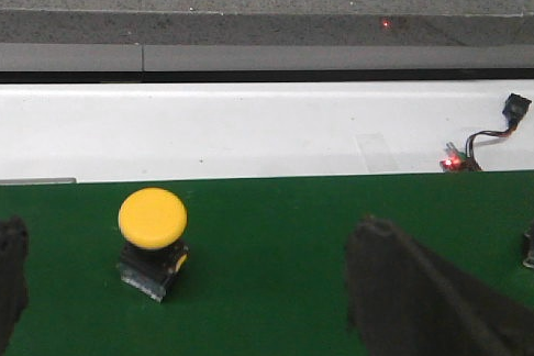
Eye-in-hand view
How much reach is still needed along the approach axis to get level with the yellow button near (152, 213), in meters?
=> It's 0.181 meters.
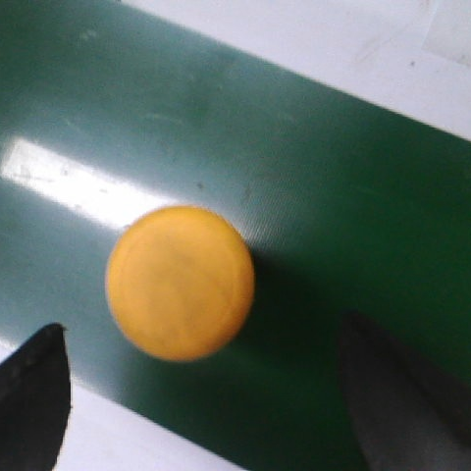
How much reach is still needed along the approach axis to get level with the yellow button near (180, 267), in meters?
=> It's 0.010 meters.
